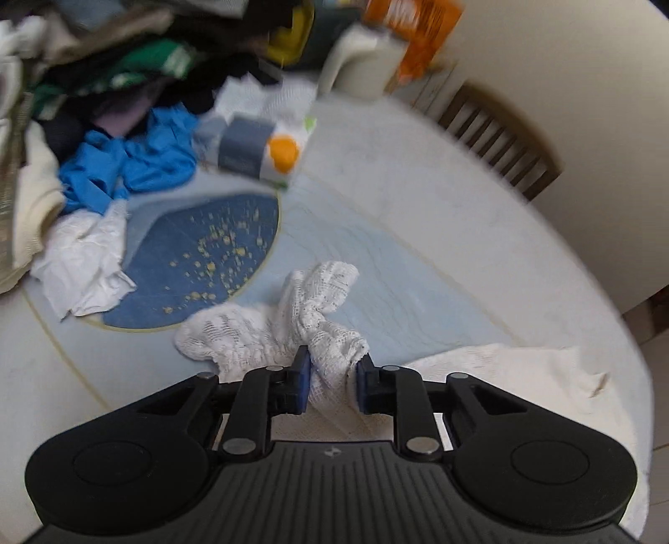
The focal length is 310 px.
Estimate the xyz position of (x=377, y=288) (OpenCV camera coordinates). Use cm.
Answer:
(3.8, 0.9, 26.3)

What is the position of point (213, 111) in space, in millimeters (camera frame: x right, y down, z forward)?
(-112, -157, 249)

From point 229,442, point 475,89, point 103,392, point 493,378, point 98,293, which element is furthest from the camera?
point 475,89

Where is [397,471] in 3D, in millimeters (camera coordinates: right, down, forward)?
(13, 38, 51)

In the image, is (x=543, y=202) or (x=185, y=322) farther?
(x=543, y=202)

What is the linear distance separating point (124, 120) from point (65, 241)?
0.469ft

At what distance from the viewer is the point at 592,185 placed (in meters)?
0.807

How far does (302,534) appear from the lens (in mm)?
36

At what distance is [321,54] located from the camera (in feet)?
1.357

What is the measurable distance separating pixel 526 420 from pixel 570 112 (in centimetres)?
117.2

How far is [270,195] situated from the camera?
0.273m

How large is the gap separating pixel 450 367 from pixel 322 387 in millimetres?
144

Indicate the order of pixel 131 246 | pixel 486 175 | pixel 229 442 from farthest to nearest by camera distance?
pixel 486 175
pixel 131 246
pixel 229 442

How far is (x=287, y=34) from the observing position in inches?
15.00

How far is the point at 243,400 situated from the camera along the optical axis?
0.257 feet

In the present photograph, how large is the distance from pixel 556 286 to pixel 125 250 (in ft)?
1.759

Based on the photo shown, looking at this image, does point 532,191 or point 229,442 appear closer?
point 229,442

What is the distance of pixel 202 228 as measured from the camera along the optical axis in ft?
0.763

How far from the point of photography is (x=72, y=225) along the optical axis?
16.1 cm

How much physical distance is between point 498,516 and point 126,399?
199 mm

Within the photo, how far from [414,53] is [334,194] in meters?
0.435

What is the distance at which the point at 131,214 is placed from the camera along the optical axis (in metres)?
0.214
